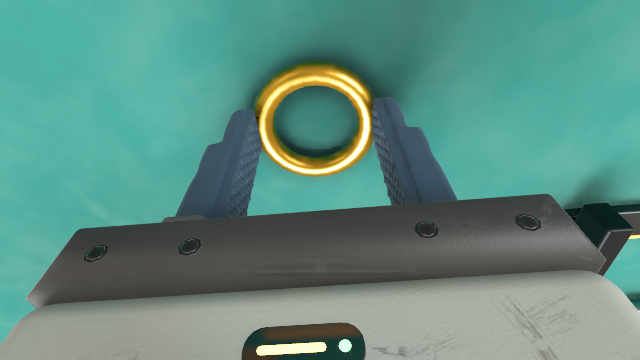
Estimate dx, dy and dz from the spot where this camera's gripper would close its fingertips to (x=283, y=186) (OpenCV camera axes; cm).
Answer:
(-1.9, 3.1, 3.7)

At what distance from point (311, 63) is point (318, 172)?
5.6 cm

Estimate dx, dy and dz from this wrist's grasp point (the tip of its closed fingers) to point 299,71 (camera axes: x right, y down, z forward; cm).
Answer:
(-0.6, -2.0, -1.4)

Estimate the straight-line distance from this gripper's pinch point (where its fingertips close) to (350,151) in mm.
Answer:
25

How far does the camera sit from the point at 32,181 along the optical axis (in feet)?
0.634

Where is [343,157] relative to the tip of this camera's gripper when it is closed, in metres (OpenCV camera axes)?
(0.014, 0.016, 0.013)

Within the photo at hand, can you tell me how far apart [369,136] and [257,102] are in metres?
0.055

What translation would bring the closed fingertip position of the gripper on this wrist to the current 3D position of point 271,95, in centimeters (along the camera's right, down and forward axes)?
(-1.9, -1.1, -0.9)

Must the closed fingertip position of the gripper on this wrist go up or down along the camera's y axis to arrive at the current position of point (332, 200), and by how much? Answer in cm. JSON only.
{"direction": "down", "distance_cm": 3.9}

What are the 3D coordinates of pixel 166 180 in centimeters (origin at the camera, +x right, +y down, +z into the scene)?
(-8.7, 0.0, 19.4)

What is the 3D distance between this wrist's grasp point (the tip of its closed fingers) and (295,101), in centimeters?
1.5

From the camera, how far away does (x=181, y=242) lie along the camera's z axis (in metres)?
0.075

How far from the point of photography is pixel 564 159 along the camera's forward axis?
0.190 m

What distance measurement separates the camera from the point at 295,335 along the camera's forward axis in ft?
0.179

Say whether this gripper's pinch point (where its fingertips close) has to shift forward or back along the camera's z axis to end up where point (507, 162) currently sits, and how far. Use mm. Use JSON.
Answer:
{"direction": "forward", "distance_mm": 29}

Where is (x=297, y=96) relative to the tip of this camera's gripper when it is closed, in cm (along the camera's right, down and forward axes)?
(-0.8, -1.3, 0.3)

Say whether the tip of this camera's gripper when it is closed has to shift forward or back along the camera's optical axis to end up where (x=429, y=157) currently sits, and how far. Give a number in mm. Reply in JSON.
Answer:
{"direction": "back", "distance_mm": 48}

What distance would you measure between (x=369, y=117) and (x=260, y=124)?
0.168ft

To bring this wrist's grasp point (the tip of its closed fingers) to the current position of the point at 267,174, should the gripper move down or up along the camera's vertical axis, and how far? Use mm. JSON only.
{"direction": "down", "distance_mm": 24}

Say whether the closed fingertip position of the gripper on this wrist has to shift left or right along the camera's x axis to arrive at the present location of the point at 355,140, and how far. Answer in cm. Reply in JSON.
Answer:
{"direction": "right", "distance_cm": 2.0}
